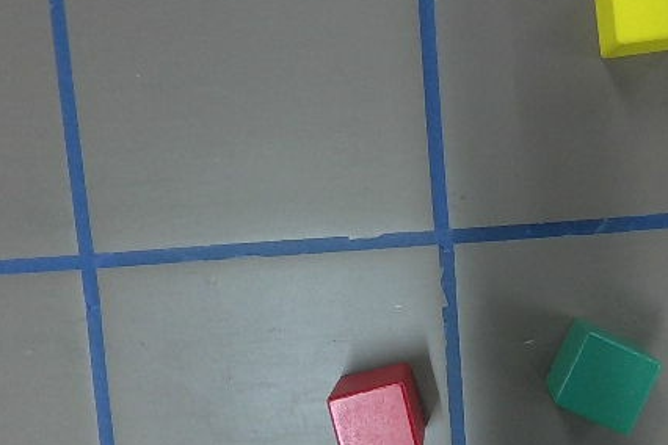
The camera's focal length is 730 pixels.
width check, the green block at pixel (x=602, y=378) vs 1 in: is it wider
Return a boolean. True
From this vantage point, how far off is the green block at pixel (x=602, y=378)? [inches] 17.7 in.
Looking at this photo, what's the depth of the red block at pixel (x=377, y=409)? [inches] 18.2 in.
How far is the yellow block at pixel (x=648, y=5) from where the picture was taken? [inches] 16.9 in.
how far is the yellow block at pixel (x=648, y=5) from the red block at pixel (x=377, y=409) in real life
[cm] 29.4 cm.
